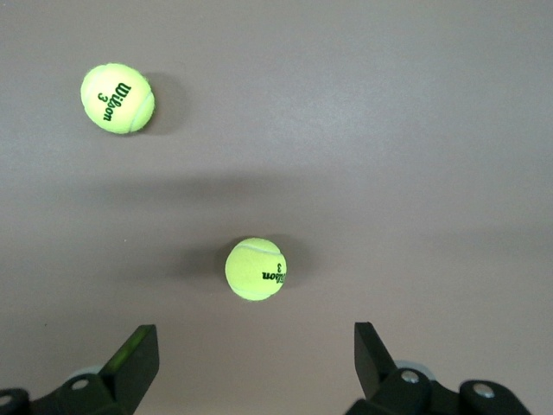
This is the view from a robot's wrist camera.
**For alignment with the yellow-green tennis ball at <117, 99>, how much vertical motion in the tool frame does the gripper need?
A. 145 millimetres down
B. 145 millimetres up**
B.

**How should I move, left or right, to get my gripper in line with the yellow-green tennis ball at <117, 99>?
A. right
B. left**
B.

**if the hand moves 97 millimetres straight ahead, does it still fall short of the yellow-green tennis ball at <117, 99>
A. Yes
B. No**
A.

